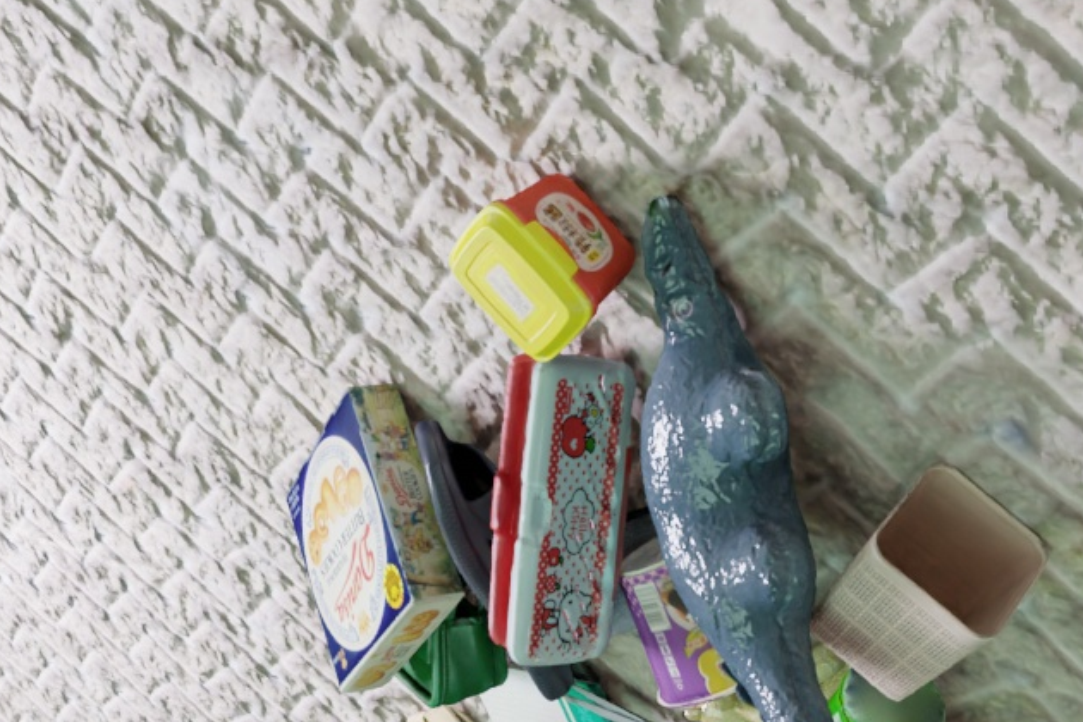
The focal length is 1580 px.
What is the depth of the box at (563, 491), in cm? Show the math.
Edge pixels: (578, 356), (539, 666)
Physical span ≈ 20.3 cm
Apparent span = sqrt((578 - 539)^2 + (666 - 356)^2) = 312 px
Depth = focal length * physical span / apparent span = 1580 * 20.3 / 312 = 102.8 cm
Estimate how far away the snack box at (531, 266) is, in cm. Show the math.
Edge pixels: (488, 318), (600, 207)
Physical span ≈ 9.6 cm
Apparent span = sqrt((600 - 488)^2 + (318 - 207)^2) = 158 px
Depth = focal length * physical span / apparent span = 1580 * 9.6 / 158 = 96.0 cm
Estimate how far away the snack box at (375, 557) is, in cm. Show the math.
Edge pixels: (336, 408), (408, 659)
Physical span ≈ 20.2 cm
Apparent span = sqrt((408 - 336)^2 + (659 - 408)^2) = 261 px
Depth = focal length * physical span / apparent span = 1580 * 20.2 / 261 = 122.3 cm
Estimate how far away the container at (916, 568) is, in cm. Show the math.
Edge pixels: (1000, 504), (861, 676)
Physical span ≈ 13.3 cm
Apparent span = sqrt((1000 - 861)^2 + (676 - 504)^2) = 221 px
Depth = focal length * physical span / apparent span = 1580 * 13.3 / 221 = 95.1 cm
